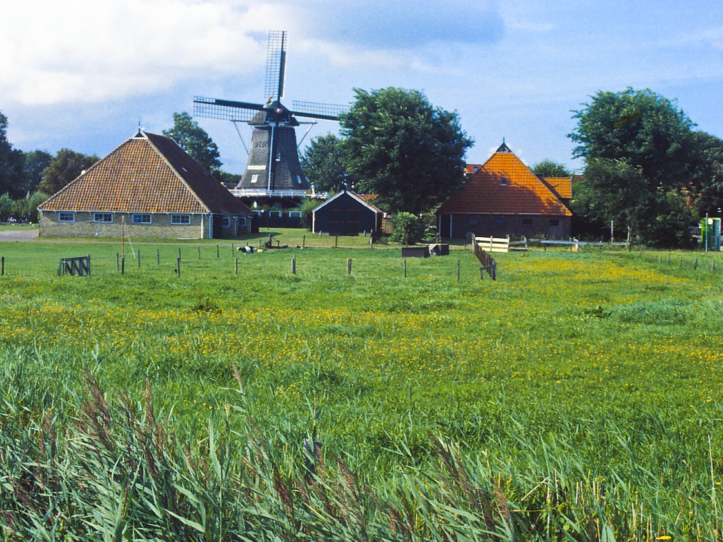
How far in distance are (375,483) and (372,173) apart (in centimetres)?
5427

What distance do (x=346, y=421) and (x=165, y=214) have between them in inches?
2135

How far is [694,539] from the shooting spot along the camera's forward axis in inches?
135

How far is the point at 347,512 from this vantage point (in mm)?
3115

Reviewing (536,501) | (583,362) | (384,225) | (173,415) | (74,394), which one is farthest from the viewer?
(384,225)

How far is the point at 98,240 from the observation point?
5691cm

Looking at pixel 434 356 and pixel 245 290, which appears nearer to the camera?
pixel 434 356

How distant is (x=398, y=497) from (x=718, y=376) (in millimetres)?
8152

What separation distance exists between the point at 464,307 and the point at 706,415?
10.7 metres

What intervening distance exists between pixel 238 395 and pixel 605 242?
4874 cm

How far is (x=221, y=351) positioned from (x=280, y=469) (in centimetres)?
630

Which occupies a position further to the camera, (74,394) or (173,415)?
(173,415)

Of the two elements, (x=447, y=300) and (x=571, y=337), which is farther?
(x=447, y=300)

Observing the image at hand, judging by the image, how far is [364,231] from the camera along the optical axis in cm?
6550

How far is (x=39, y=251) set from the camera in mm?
43127

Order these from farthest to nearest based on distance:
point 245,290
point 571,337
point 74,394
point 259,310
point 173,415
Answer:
point 245,290
point 259,310
point 571,337
point 173,415
point 74,394

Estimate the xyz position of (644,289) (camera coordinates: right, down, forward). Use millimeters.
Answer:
(9415, 600, 23173)

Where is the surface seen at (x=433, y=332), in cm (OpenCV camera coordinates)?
(146, 125, 1425)

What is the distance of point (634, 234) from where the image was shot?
5378cm

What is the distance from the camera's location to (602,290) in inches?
897

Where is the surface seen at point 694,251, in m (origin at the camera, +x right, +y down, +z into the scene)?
(24.25, -1.41, 50.77)

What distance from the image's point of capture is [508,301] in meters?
19.5

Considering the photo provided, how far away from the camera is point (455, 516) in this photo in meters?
3.22
